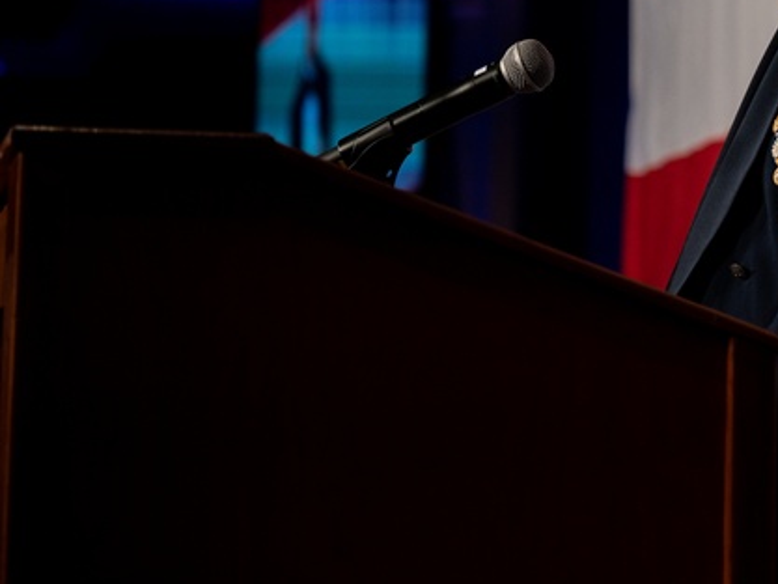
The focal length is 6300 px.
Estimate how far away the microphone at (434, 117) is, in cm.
750.5
